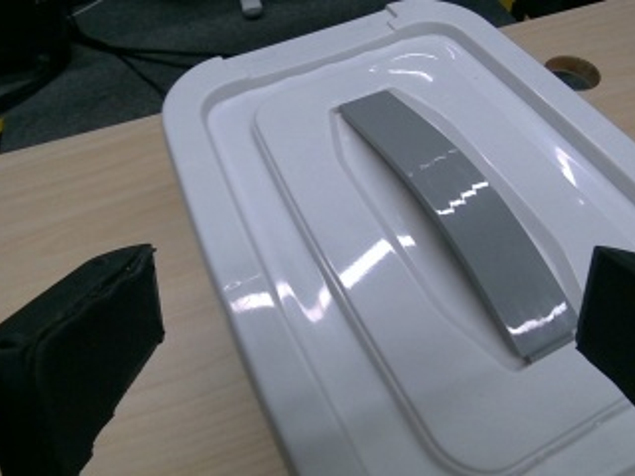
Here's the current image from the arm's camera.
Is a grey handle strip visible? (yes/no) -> yes
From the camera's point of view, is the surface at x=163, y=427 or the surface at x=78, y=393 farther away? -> the surface at x=163, y=427
